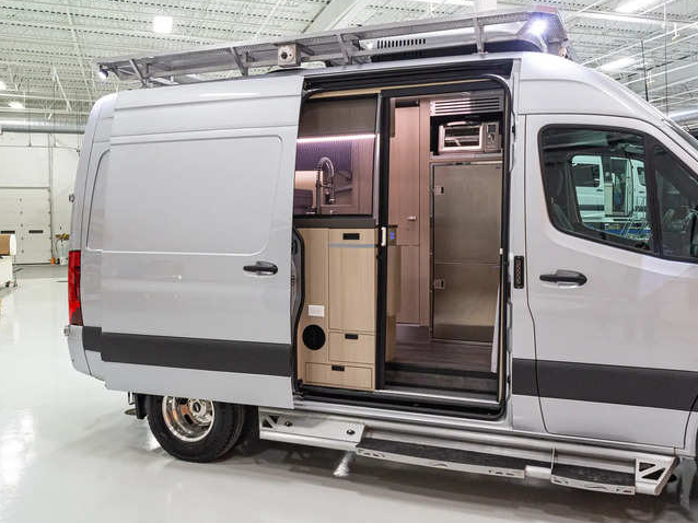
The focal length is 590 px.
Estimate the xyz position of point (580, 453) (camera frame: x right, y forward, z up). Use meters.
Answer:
(1.08, 2.74, -0.89)

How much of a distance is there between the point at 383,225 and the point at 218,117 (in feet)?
3.69

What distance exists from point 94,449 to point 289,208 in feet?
7.11

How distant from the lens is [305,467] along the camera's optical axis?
11.6 ft

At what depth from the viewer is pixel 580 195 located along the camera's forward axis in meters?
2.78

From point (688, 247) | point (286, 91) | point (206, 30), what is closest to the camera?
point (688, 247)

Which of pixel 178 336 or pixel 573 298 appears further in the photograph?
pixel 178 336

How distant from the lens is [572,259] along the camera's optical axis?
2686 millimetres

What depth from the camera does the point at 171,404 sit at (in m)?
3.62

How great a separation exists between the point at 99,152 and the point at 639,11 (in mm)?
10882

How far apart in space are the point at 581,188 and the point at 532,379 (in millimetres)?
933

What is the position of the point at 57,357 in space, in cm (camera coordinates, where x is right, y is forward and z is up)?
(-321, 645, -105)

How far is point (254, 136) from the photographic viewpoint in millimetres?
3244

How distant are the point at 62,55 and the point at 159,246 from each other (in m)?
12.8

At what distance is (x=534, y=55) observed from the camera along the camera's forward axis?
9.40 ft

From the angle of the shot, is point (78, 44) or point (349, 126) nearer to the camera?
point (349, 126)

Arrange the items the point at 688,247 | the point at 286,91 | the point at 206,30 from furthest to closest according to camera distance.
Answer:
the point at 206,30
the point at 286,91
the point at 688,247

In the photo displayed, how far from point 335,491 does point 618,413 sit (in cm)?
152

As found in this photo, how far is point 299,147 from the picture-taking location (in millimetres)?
3501

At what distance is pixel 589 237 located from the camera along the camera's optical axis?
2689 millimetres

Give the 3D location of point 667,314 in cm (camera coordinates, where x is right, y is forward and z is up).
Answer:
(138, 254, -23)

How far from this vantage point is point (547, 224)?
2.74m

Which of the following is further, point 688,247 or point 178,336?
point 178,336
